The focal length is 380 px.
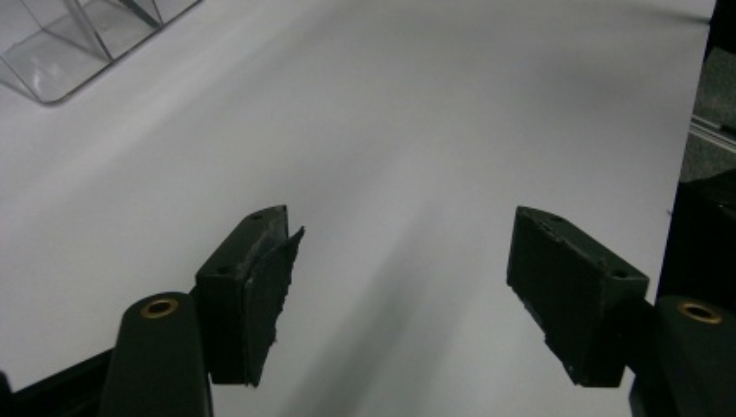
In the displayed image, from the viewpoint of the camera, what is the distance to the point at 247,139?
205mm

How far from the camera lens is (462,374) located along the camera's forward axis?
0.505 ft

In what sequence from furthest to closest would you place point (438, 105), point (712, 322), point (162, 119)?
point (438, 105), point (162, 119), point (712, 322)

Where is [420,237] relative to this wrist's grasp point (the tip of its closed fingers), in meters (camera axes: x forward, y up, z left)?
(0.071, -0.006, -0.016)

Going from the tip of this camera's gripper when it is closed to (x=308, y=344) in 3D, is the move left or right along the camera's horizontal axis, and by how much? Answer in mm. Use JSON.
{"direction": "left", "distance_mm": 34}

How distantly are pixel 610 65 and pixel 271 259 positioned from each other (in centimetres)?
28.7

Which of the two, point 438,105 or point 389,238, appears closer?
point 389,238

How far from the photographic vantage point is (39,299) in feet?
0.509

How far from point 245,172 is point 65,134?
9.9cm

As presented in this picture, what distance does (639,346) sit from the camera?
2.71 inches

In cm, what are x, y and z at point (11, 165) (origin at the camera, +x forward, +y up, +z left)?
(18.6, 2.1, 17.7)

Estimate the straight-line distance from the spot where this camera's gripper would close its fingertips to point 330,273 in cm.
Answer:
6.7

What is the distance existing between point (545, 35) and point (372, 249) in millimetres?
217

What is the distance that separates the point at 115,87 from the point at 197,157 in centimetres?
7.4

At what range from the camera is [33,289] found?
157mm

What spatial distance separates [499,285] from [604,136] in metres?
0.128

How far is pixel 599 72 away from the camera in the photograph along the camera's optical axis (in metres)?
0.259

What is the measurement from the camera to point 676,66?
0.883 feet

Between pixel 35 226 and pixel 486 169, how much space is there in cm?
22.3

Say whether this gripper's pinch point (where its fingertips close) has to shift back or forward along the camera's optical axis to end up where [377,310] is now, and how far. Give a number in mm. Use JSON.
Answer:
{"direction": "forward", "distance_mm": 51}

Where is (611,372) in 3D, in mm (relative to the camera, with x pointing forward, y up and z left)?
(73, -32, -48)

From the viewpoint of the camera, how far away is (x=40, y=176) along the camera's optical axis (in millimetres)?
184

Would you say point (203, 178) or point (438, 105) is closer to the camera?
point (203, 178)

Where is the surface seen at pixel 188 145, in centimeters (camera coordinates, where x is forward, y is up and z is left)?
(20.0, 3.4, 9.6)

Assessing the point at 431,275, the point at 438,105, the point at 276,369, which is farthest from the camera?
the point at 438,105

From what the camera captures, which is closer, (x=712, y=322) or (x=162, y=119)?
(x=712, y=322)

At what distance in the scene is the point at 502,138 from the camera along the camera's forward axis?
22.1 cm
